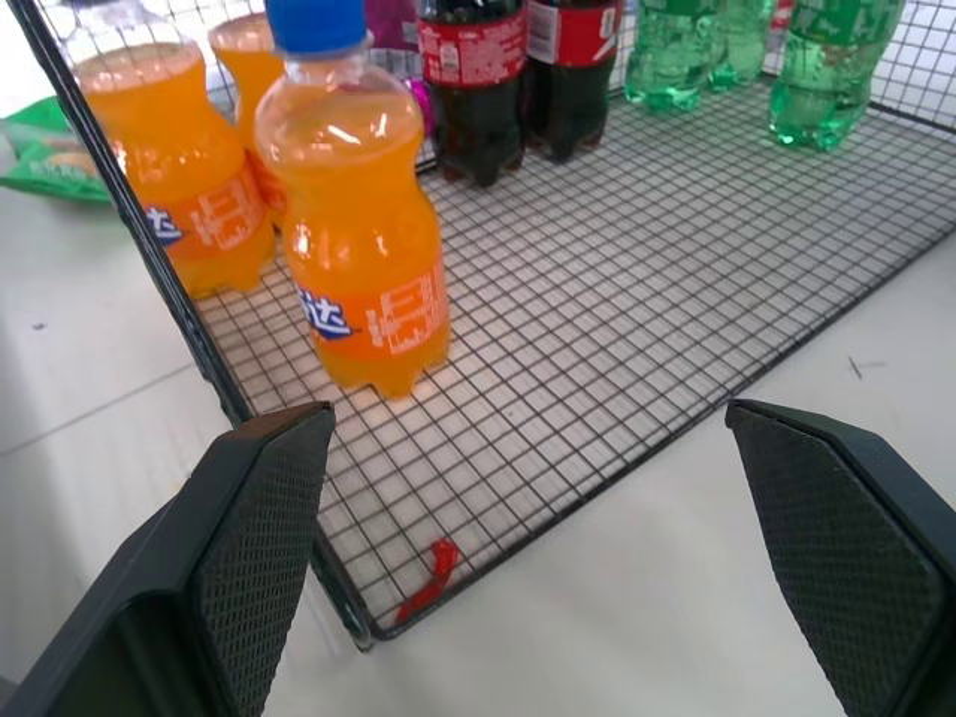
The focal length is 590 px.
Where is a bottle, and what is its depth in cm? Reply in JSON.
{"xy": [339, 133], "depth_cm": 18.8}
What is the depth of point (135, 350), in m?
0.296
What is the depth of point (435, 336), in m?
0.257
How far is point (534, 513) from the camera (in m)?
0.226
